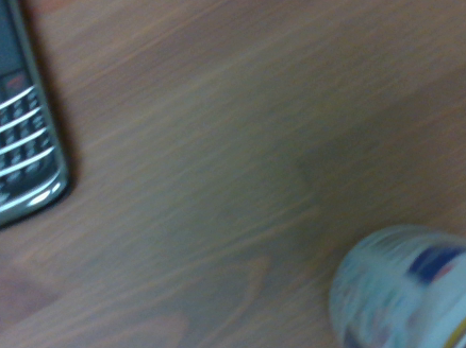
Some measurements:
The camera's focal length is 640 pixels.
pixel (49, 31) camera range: 9.8 inches
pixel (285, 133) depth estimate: 9.7 inches
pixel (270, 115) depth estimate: 9.7 inches
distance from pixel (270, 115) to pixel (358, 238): 2.3 inches
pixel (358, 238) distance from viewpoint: 9.6 inches
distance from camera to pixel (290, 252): 9.7 inches
